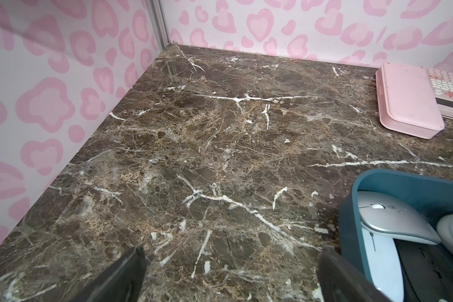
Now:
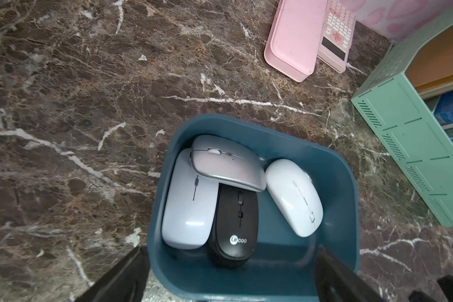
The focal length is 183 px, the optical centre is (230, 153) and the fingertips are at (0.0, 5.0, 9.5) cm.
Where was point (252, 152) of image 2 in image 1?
[411, 206]
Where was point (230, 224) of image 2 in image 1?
[429, 283]
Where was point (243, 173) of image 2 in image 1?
[415, 226]
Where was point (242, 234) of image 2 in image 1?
[451, 299]
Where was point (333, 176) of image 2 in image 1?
out of view
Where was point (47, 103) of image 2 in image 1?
[237, 177]
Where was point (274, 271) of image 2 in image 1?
out of view
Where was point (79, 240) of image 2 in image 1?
[275, 288]
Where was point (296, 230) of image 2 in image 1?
out of view
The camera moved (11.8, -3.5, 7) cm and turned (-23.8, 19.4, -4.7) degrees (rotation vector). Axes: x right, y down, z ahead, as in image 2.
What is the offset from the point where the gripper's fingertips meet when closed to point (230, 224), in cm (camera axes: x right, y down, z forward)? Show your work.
Same point in image 1: (429, 283)
Lens distortion: small
Corrected for the turn = (429, 283) rotated by (23.8, -19.4, 4.7) degrees = (305, 183)
Shift in x = 305 − 230 = 75 px
Pixels from centre = 305 − 230 = 75 px
Depth = (focal length × move right − pixels from centre × move ahead) / shift = (183 × 11.8 − 75 × 7) / 75 = (2159.4 − 525) / 75 = 1634.4 / 75 = 21.8 cm
Right of the camera ≈ 0.0 cm
Down from the camera ≈ 8.0 cm
Offset = (right, down, depth) − fingertips = (0.0, 8.0, 21.8) − (0.0, 5.0, 9.5) = (0.0, 3.0, 12.3) cm
Between the fingers? no
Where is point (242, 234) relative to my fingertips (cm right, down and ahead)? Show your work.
Same point in image 1: (451, 299)
Lens distortion: small
Corrected for the turn = (451, 299) rotated by (23.8, -19.4, 4.7) degrees = (313, 191)
Shift in x = 313 − 242 = 71 px
Pixels from centre = 313 − 230 = 83 px
Depth = (focal length × move right − pixels from centre × move ahead) / shift = (183 × 11.8 − 83 × 7) / 71 = (2159.4 − 581) / 71 = 1578.4 / 71 = 22.2 cm
Right of the camera ≈ 1.5 cm
Down from the camera ≈ 9.3 cm
Offset = (right, down, depth) − fingertips = (1.5, 9.3, 22.2) − (0.0, 5.0, 9.5) = (1.5, 4.3, 12.7) cm
Between the fingers? no
